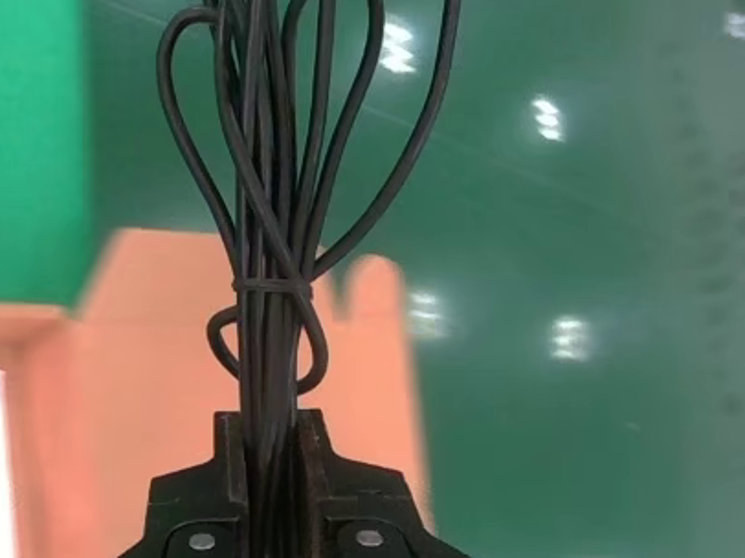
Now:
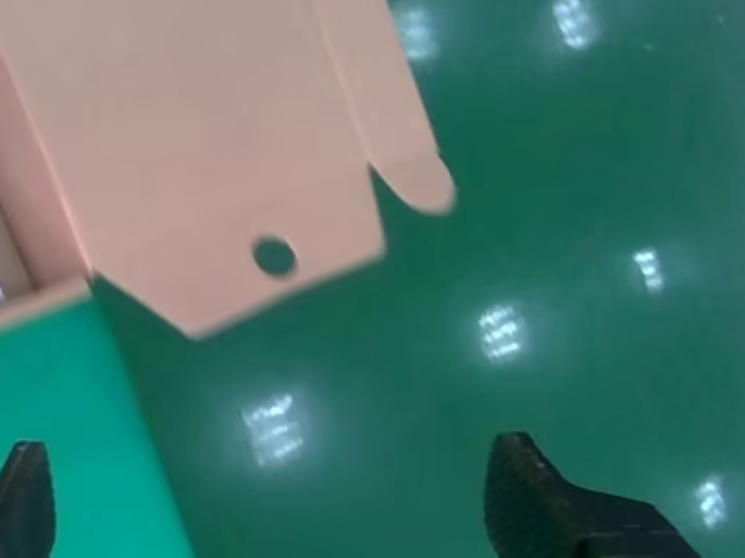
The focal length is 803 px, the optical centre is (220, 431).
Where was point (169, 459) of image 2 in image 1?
out of view
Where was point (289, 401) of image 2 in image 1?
out of view
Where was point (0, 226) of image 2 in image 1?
out of view
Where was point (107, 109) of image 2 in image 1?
out of view
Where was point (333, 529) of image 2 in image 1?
out of view
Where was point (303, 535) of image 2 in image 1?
out of view
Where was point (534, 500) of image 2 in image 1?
on the gripper
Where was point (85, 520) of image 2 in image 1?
out of view
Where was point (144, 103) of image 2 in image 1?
out of view
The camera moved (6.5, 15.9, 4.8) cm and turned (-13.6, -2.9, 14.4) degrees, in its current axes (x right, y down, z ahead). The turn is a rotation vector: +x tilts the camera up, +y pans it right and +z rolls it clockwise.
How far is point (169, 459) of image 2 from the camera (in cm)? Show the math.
Match in image 1: out of view, so can't triangulate
Depth: about 42.5 cm
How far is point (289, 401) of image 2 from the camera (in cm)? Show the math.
Match in image 1: out of view, so can't triangulate
Depth: about 47.1 cm
